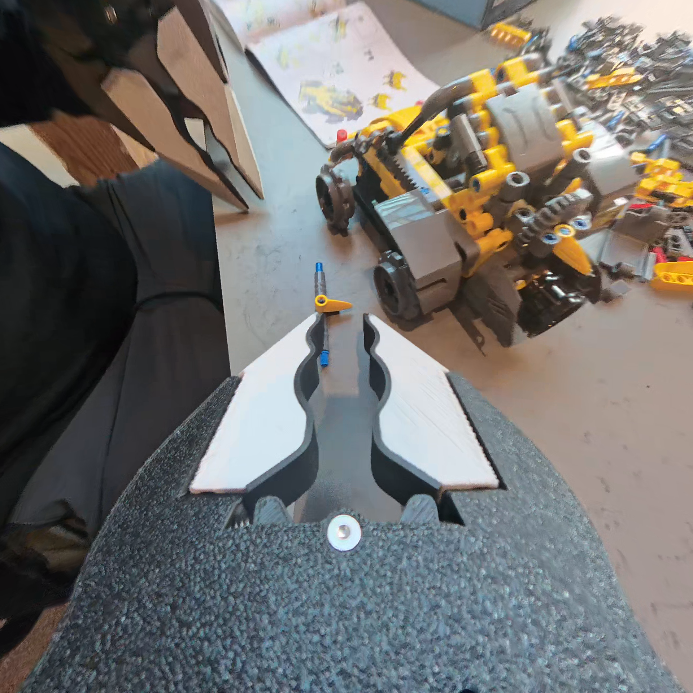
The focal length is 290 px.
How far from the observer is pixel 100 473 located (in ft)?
0.764

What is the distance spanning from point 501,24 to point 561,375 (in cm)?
37.1

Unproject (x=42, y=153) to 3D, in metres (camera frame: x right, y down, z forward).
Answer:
(-1.373, -0.872, 1.312)

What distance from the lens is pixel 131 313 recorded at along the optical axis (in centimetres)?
30.0

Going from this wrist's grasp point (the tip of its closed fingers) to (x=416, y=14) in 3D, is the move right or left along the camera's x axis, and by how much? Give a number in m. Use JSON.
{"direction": "right", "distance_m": 0.079}

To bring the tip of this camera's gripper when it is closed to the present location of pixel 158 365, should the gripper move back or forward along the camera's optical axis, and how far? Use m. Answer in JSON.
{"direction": "forward", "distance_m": 0.122}

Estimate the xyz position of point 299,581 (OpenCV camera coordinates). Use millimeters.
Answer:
(-7, 37, 46)

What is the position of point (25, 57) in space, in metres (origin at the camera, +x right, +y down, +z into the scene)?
(-0.288, -0.259, 0.261)

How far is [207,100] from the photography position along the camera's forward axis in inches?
7.15

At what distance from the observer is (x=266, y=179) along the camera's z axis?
0.768 feet

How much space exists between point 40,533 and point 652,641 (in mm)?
372

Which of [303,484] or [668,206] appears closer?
[303,484]

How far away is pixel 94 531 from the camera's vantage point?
8.86 inches

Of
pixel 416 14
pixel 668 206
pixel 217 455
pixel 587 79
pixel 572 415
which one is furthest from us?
pixel 416 14

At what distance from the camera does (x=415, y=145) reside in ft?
0.529

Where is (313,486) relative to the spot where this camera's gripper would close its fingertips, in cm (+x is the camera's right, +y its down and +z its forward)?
(-1.6, 8.5, -0.5)

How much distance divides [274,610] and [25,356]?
28.7cm

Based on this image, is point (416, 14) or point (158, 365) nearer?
point (158, 365)

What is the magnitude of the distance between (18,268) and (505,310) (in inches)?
12.87

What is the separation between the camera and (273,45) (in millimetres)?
285

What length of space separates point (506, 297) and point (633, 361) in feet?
0.324

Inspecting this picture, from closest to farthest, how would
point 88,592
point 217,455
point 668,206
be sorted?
1. point 88,592
2. point 217,455
3. point 668,206

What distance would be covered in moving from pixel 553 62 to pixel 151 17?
1.107ft

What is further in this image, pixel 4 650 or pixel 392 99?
pixel 4 650

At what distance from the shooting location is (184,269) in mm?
340

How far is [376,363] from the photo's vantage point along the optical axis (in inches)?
4.06

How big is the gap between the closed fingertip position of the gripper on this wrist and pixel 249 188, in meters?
0.157
